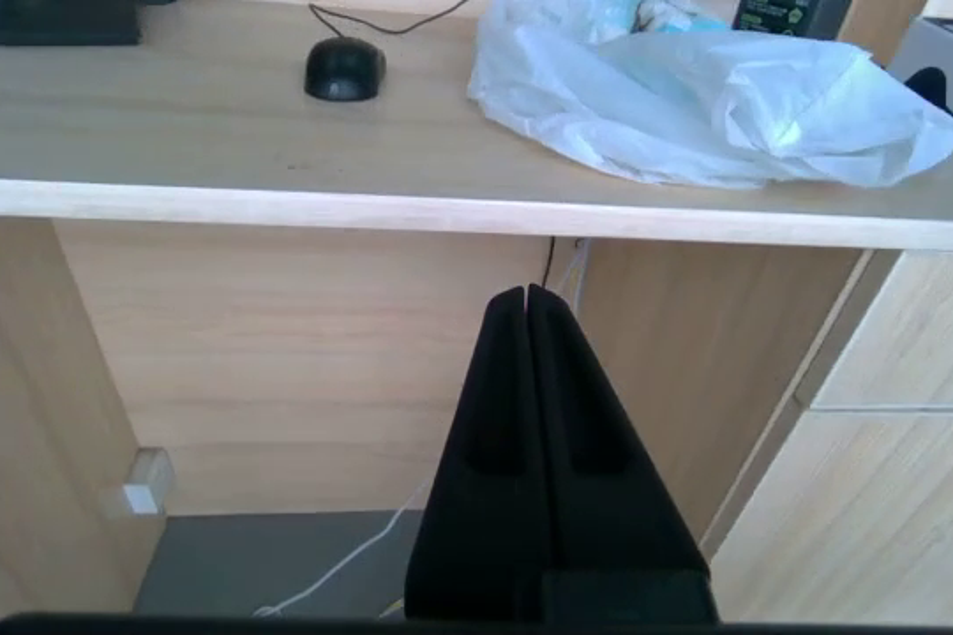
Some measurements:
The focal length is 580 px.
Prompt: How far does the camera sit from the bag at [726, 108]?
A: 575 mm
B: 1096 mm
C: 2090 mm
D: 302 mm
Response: D

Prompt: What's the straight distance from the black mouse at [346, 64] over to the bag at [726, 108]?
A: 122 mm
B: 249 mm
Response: B

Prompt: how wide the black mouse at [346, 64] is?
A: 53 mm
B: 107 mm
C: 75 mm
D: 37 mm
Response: A

